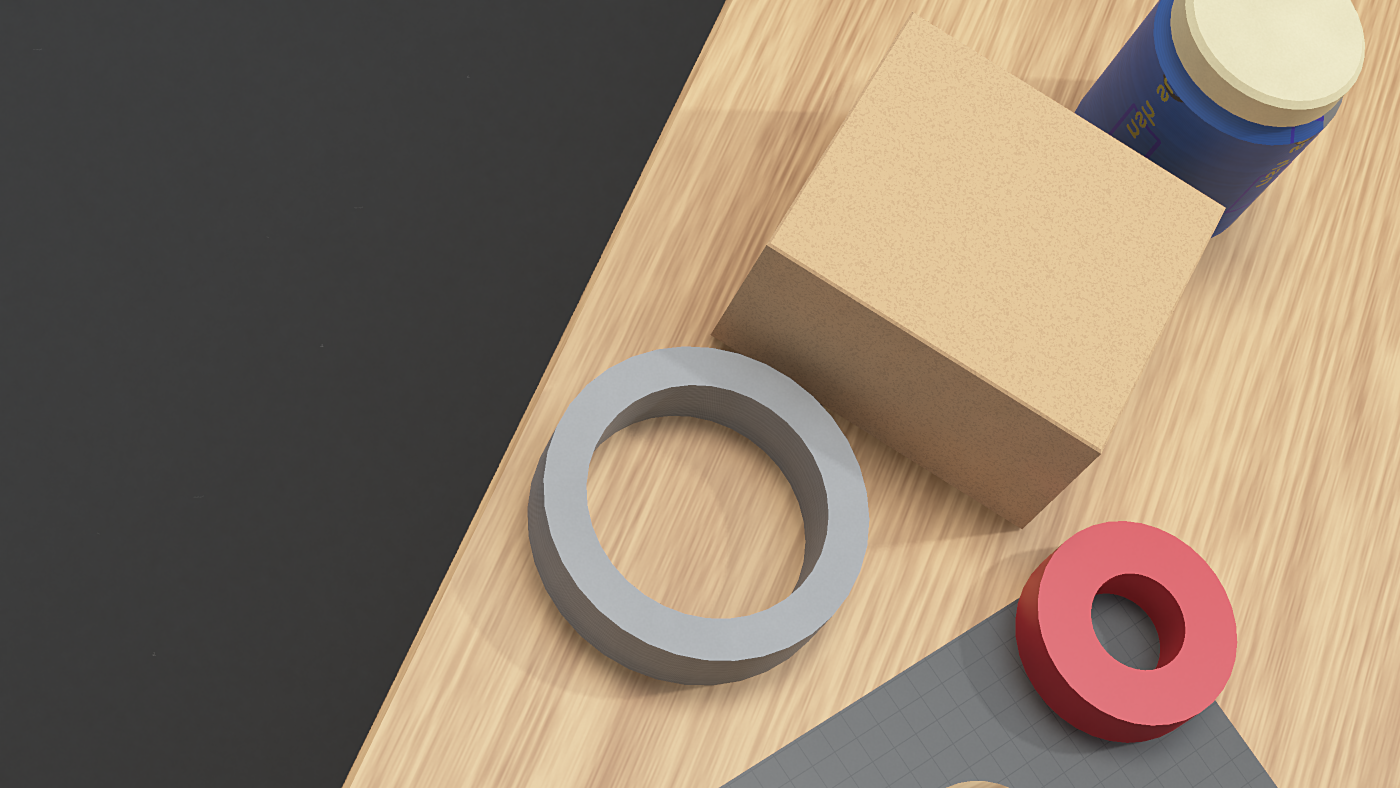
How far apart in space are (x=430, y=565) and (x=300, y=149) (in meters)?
0.291

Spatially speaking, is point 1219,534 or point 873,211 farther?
point 1219,534

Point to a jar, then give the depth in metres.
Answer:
(1228, 89), 0.794 metres

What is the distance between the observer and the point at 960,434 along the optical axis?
2.585 ft

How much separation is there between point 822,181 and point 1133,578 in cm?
16.2

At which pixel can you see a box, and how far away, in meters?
(973, 274), 0.772 meters

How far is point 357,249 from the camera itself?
159.4 cm

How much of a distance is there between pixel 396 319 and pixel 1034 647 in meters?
0.858

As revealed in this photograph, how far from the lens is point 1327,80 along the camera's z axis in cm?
80.0

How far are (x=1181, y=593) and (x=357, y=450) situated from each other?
32.43 inches

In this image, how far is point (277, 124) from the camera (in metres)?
1.615

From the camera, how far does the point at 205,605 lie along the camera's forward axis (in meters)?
1.473

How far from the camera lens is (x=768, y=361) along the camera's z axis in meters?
0.809

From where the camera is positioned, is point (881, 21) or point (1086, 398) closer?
point (1086, 398)

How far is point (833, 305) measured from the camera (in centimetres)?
76.6

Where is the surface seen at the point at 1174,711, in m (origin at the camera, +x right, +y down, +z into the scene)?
(0.147, 0.098, 0.781)

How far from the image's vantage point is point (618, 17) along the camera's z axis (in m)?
1.718

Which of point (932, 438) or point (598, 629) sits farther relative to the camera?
point (932, 438)

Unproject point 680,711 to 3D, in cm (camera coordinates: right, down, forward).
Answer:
(-0.6, 9.6, 75.9)
